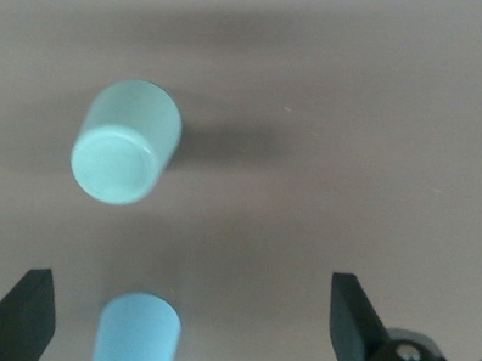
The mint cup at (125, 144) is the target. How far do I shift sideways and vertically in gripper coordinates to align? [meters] left 0.053 meters, up 0.024 meters
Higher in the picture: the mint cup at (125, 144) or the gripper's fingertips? the mint cup at (125, 144)
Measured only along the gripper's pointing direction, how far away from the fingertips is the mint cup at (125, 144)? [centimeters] 14.0 centimeters
